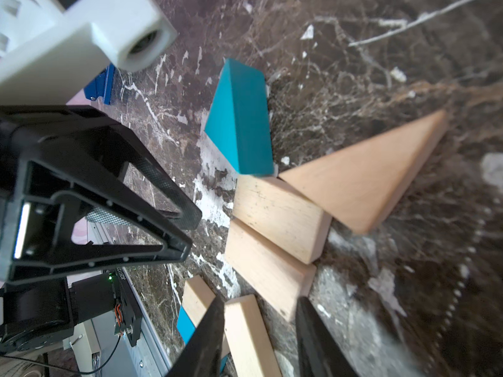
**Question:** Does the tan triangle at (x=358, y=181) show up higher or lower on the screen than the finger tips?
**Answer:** In the picture, the tan triangle at (x=358, y=181) appears higher than the finger tips.

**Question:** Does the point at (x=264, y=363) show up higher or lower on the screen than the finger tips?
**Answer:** In the image, the point at (x=264, y=363) appears lower than the finger tips.

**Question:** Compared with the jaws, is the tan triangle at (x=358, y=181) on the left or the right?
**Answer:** Going by the photo, right.

